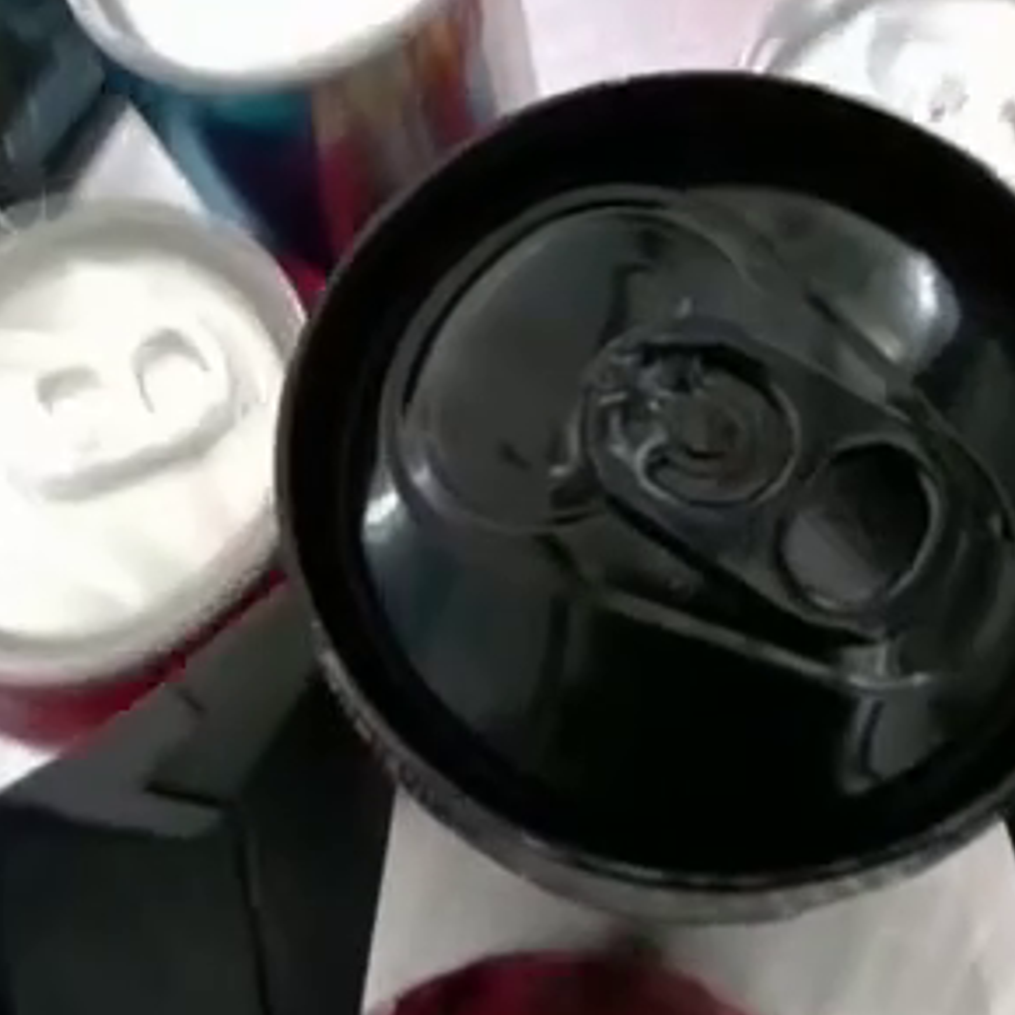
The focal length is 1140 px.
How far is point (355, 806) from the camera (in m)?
0.085
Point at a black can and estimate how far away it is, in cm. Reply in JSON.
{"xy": [376, 729], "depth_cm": 7.5}
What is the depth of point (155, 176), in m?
0.289
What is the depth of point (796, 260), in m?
0.089
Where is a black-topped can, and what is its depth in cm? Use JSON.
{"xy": [722, 470], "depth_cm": 8.0}
